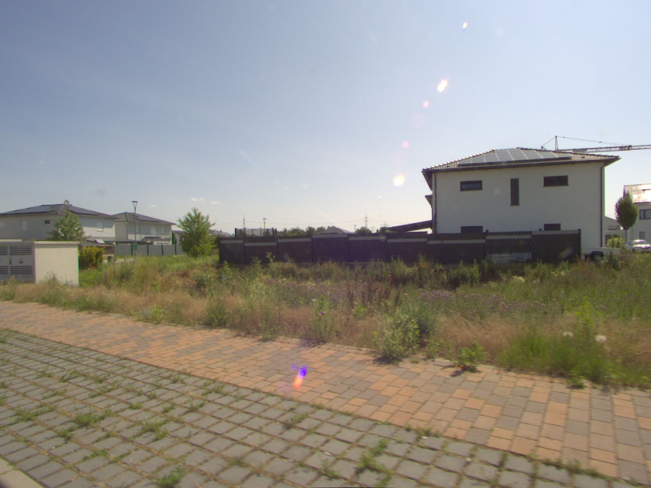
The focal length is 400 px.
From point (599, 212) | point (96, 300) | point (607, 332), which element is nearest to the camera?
point (607, 332)

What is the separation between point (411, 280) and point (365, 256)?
423 centimetres

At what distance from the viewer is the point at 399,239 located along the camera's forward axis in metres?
24.8

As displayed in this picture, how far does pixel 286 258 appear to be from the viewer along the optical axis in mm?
27263

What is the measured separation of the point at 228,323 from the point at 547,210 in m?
24.5

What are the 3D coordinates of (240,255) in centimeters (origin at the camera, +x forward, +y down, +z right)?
(2845, 80, -592)

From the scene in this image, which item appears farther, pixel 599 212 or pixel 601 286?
pixel 599 212

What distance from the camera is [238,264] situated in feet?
91.2

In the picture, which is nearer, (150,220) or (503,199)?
(503,199)

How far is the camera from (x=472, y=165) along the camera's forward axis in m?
26.8

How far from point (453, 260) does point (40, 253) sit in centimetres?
2077

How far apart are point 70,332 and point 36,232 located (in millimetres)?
58765

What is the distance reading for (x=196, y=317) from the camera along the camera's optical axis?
25.2 feet

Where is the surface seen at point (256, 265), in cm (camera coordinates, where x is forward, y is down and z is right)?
(2665, 139, -455)

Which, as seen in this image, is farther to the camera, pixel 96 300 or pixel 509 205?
pixel 509 205

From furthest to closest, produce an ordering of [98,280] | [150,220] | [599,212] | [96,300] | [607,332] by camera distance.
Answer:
[150,220] → [599,212] → [98,280] → [96,300] → [607,332]

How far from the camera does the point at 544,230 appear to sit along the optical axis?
998 inches

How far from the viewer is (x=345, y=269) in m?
24.6

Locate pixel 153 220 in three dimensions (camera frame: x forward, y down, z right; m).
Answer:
(72.99, -3.99, -30.51)

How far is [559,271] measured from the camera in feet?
64.8

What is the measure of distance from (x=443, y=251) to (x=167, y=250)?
40601 millimetres

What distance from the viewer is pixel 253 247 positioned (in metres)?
28.1

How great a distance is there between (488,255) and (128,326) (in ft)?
67.6
